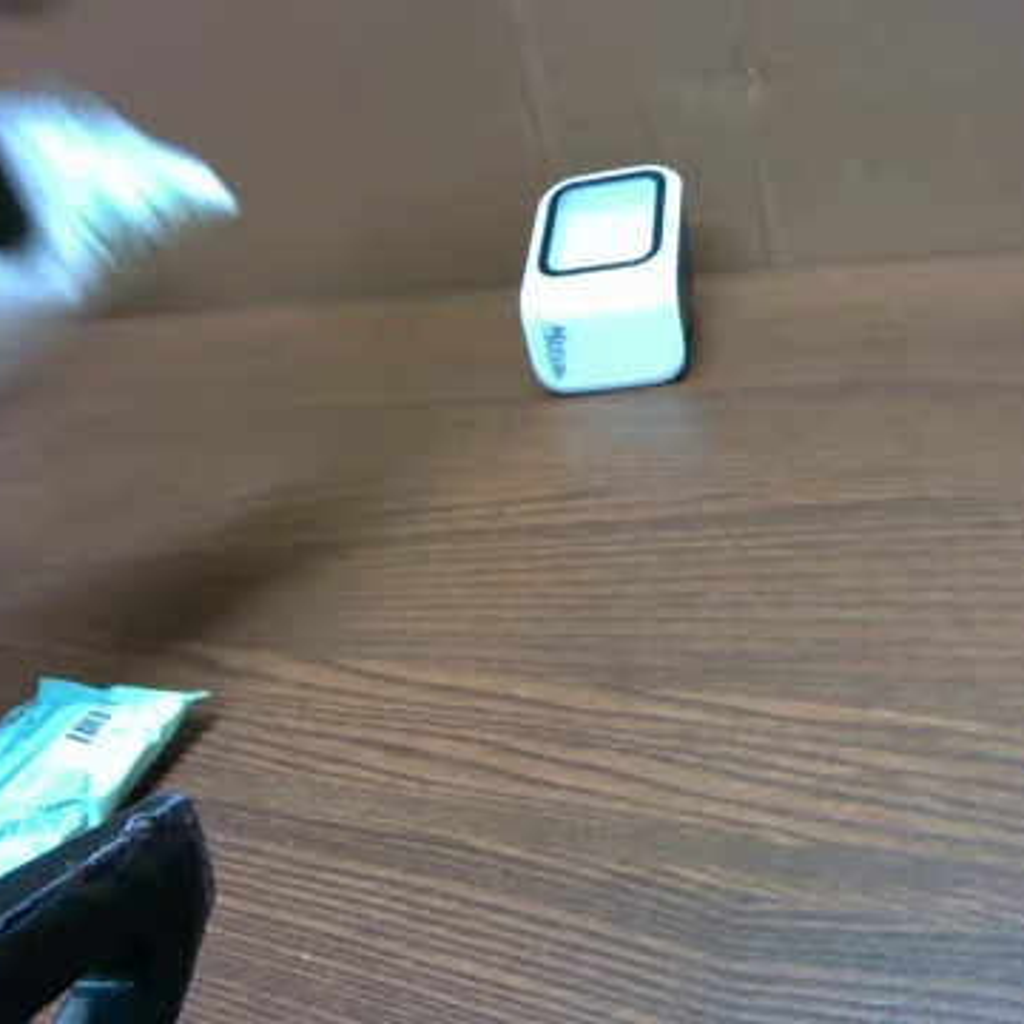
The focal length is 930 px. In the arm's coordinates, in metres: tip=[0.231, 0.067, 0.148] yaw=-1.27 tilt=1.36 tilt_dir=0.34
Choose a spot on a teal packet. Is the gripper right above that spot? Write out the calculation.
Teal packet: at (41, 780)
Going straight down, the gripper lands: below the picture
Error right in the picture: about -0.250 m
Error up in the picture: about 0.148 m
Picture right, in the arm's axes = (cos(yaw), sin(yaw)) = (cos(-1.27), sin(-1.27)) = (0.296, -0.955)
Picture up, in the arm's axes = (-sin(yaw), cos(yaw)) = (0.955, 0.296)
Move = error right * picture right + error up * picture up = -0.250 * (0.296, -0.955) + 0.148 * (0.955, 0.296) = (0.067, 0.283) m
New position = tip + move = (0.231, 0.067) + (0.067, 0.283) = (0.298, 0.350) m
Length of the move = sqrt(0.067^2 + 0.283^2) = 0.291 m
Lined up (within 0.02 m)? 0.291 >= 0.02, so no
